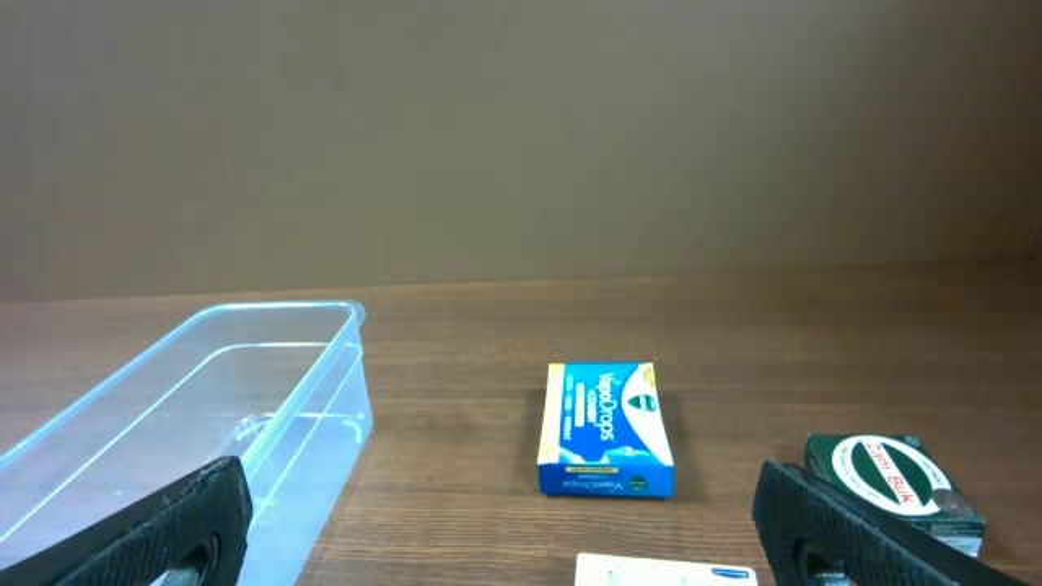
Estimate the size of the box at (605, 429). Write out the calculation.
Actual size ≈ 7.8 cm
Edge pixels: (542, 429), (665, 429)
Apparent size = 665 - 542 = 123 px
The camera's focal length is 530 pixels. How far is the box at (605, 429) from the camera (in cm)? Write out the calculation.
Depth = focal length · actual size / apparent size = 530 · 7.8 / 123 = 33.6 cm
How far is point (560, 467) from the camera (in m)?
0.32
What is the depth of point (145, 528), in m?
0.07
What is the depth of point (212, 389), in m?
0.39
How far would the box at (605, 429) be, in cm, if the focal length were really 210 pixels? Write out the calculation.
Depth = focal length · actual size / apparent size = 210 · 7.8 / 123 = 13.3 cm
